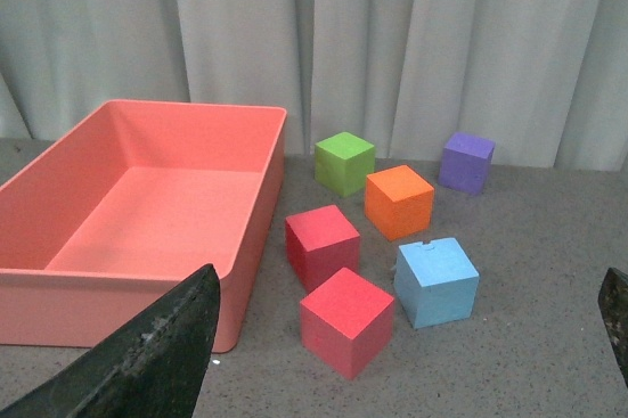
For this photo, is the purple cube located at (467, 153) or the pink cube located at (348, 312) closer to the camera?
Going with the pink cube.
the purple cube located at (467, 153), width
6.6 centimeters
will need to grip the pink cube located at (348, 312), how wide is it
Something like 8.4 centimeters.
